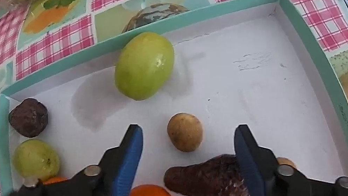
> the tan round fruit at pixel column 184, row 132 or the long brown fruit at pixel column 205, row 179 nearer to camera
The long brown fruit.
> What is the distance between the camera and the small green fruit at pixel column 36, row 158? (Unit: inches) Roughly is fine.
~5 inches.
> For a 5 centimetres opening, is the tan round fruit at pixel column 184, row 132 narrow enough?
Yes.
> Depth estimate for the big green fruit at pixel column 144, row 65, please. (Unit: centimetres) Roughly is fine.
~14 centimetres.
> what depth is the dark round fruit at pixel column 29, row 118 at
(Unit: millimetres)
~145 millimetres.
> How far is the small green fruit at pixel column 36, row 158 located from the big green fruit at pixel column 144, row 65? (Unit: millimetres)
~114 millimetres.
